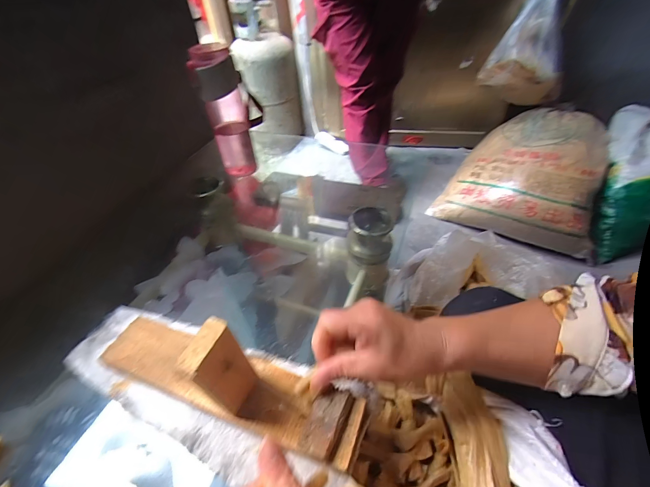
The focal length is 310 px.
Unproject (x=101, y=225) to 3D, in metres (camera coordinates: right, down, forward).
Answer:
(-0.381, -0.031, 0.536)

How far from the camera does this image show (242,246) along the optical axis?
25.06 inches

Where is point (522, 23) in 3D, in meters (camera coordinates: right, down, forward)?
(0.710, -0.794, 1.134)

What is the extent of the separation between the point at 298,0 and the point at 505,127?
1.026 metres

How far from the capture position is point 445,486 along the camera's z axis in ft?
1.136

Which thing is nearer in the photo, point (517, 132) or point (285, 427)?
point (285, 427)

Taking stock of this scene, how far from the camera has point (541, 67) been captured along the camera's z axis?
46.36 inches

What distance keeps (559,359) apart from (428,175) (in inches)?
48.64

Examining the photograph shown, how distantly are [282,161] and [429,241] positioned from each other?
972mm

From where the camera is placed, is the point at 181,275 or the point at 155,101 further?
the point at 155,101

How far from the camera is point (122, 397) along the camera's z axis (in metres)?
0.322

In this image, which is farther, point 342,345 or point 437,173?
point 437,173

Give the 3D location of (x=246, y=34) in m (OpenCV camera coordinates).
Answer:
(-0.345, -0.922, 1.385)

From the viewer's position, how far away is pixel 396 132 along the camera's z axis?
62.41 inches

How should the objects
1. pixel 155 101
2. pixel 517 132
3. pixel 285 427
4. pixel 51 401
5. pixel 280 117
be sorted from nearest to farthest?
pixel 285 427, pixel 51 401, pixel 155 101, pixel 517 132, pixel 280 117

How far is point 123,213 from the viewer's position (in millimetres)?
551

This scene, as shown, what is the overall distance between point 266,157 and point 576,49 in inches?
54.53

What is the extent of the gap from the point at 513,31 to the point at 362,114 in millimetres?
633

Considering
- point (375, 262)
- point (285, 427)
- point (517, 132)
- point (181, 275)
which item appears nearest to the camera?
point (285, 427)

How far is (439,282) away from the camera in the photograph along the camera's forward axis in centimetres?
77.3

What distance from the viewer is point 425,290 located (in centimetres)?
76.6

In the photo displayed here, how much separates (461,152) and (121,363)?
5.429 feet

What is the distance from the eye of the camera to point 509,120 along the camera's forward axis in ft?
4.158
